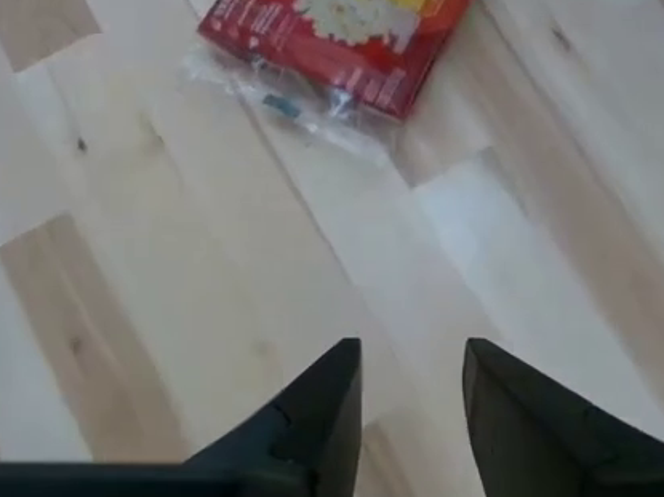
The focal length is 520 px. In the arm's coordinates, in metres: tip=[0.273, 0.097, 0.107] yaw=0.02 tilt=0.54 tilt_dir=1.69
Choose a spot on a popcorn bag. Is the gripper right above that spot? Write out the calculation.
Popcorn bag: at (330, 45)
Spot straight below the gripper: (406, 364)
Gap right in the picture ≈ -0.031 m
Gap up in the picture ≈ 0.139 m
Picture right, in the arm's axes = (cos(yaw), sin(yaw)) = (cos(0.02), sin(0.02)) = (1.000, 0.020)
Picture up, in the arm's axes = (-sin(yaw), cos(yaw)) = (-0.020, 1.000)
Move = gap right * picture right + gap up * picture up = -0.031 * (1.000, 0.020) + 0.139 * (-0.020, 1.000) = (-0.034, 0.138) m
Target = tip + move = (0.273, 0.097) + (-0.034, 0.138) = (0.239, 0.235) m
Distance to move = sqrt((-0.034)^2 + 0.138^2) = 0.142 m
Lined up (within 0.02 m)? 0.142 >= 0.02, so no
